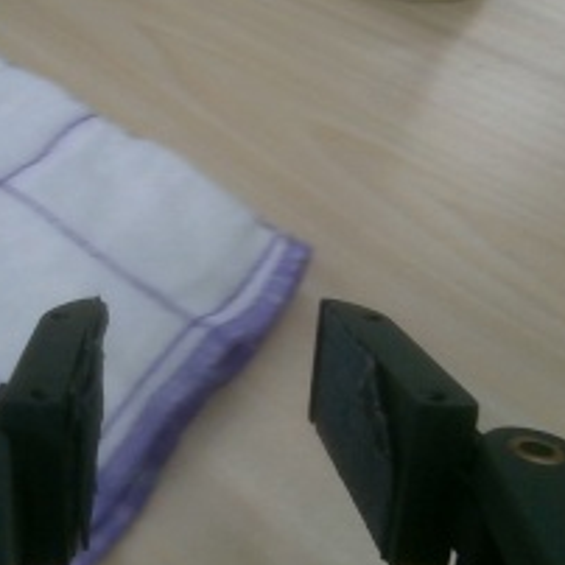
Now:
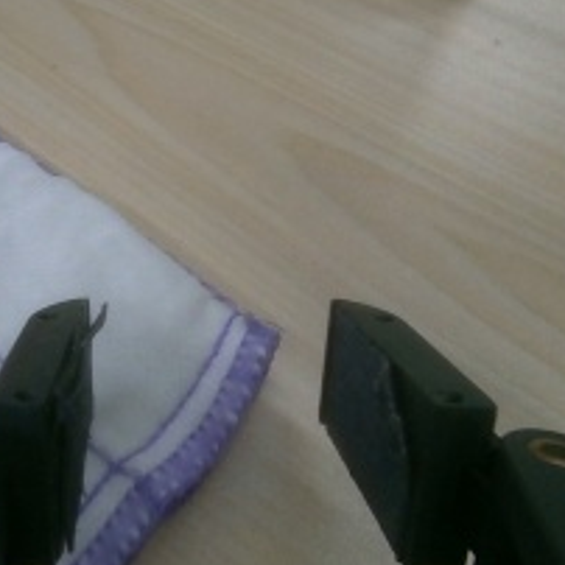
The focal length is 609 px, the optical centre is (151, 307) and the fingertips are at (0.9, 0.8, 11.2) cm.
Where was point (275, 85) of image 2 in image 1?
[305, 91]
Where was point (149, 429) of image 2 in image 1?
[218, 302]
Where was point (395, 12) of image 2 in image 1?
[399, 42]
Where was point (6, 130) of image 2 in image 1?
[102, 108]
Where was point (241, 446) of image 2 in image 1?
[287, 322]
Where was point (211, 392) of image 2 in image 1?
[262, 282]
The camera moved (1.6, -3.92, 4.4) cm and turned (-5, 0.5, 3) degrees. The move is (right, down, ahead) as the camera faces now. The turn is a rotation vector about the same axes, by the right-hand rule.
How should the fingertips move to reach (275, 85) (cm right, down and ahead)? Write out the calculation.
Match in image 1: (305, 91)
Lens distortion: small
Without the rotation = (305, 91) rotated by (5, -0.5, -3) degrees = (292, 22)
Disparity in y = 22 - 85 = -63 px
Pixels from centre = 22 - 307 = -285 px
Depth = (focal length * move down - pixels from centre * move ahead) / disparity = (609 * (-3.92) - (-285) * 4.4) / (-63) = (-2387.28 - (-1254)) / (-63) = -1133.28 / (-63) = 18.0 cm
Right of the camera = (x - centre x) * depth / focal length = (275 - 151) * 18.0 / 609 = 3.7 cm
Down from the camera = (y - centre y) * depth / focal length = (85 - 307) * 18.0 / 609 = -6.6 cm
From the fingertips = (right, down, depth) - fingertips = (3.7, -6.6, 18.0) - (0.9, 0.8, 11.2) = (2.8, -7.4, 6.8) cm
Is that point where the fingertips would close? no
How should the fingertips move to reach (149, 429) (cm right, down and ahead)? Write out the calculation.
Match in image 1: (218, 302)
Lens distortion: small
Without the rotation = (218, 302) rotated by (5, -0.5, -3) degrees = (211, 245)
Disparity in y = 245 - 429 = -184 px
Pixels from centre = 245 - 307 = -62 px
Depth = (focal length * move down - pixels from centre * move ahead) / disparity = (609 * (-3.92) - (-62) * 4.4) / (-184) = (-2387.28 - (-272.8)) / (-184) = -2114.48 / (-184) = 11.5 cm
Right of the camera = (x - centre x) * depth / focal length = (149 - 151) * 11.5 / 609 = 0.0 cm
Down from the camera = (y - centre y) * depth / focal length = (429 - 307) * 11.5 / 609 = 2.3 cm
From the fingertips = (right, down, depth) - fingertips = (0.0, 2.3, 11.5) - (0.9, 0.8, 11.2) = (-0.9, 1.5, 0.3) cm
Is that point where the fingertips would close? maybe
